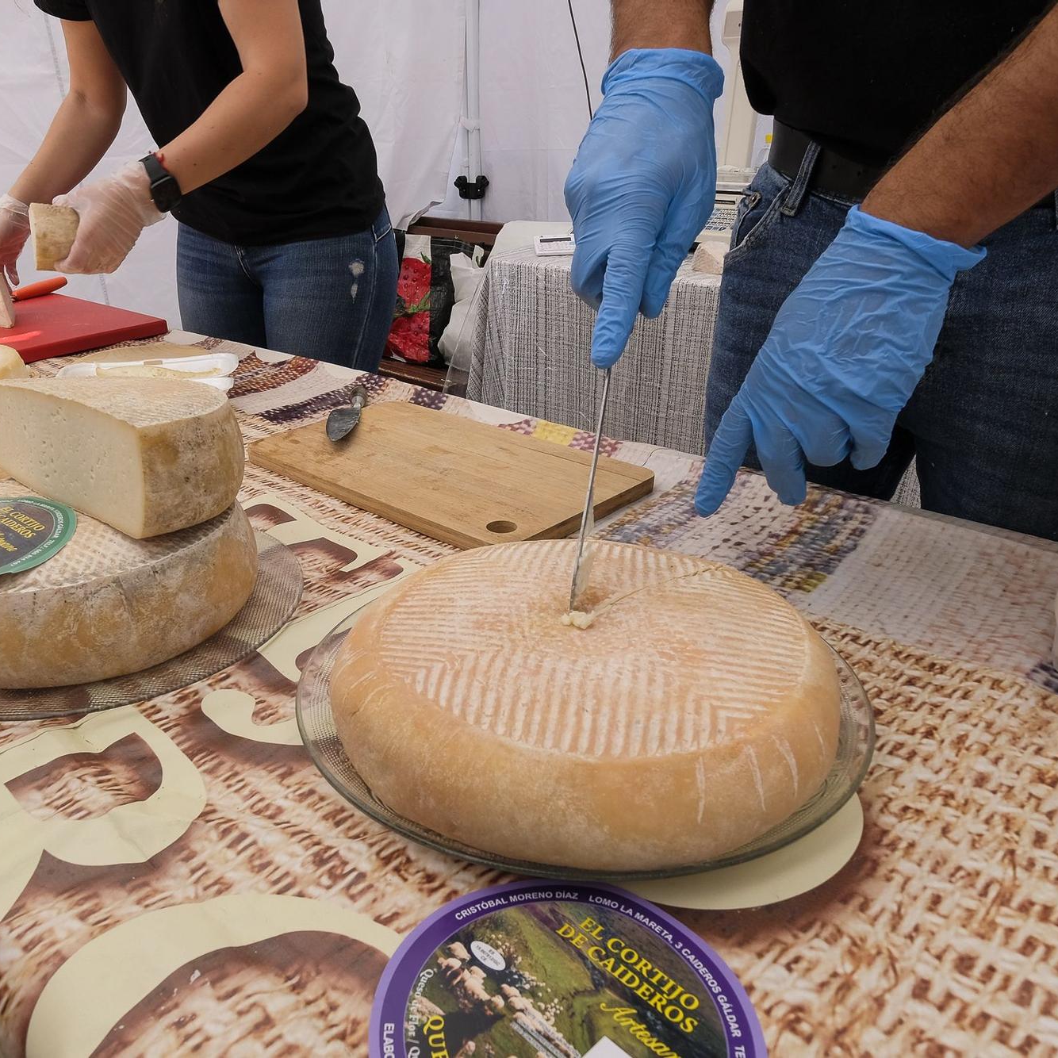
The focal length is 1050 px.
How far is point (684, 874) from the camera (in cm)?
42.8
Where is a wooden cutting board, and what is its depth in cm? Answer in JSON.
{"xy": [453, 474], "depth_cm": 82.1}
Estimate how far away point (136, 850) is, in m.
0.468
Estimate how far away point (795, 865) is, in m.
0.444
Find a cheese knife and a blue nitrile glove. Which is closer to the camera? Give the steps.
Cheese knife: pixel (586, 507), depth ≈ 53.8 cm
Blue nitrile glove: pixel (642, 184), depth ≈ 67.0 cm
Comparison: 53.8 < 67.0
Closer to the camera: cheese knife
